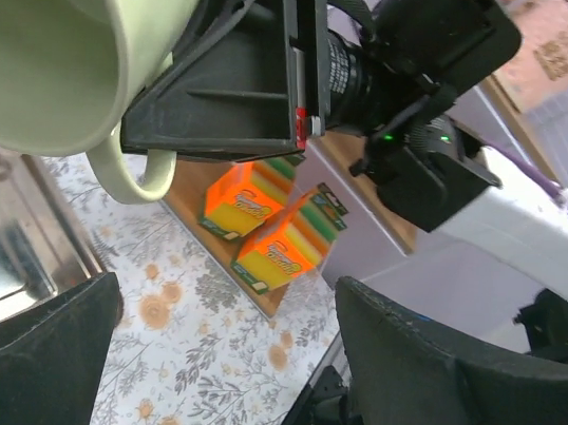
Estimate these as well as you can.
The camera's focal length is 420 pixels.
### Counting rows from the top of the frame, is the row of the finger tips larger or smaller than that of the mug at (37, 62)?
The row number is larger for the finger tips.

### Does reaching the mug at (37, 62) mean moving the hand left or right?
Pretty sure it's left.

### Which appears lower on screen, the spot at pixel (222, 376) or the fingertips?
In the 2D image, the spot at pixel (222, 376) appears lower than the fingertips.

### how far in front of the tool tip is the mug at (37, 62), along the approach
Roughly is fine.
7 centimeters in the pointing direction.

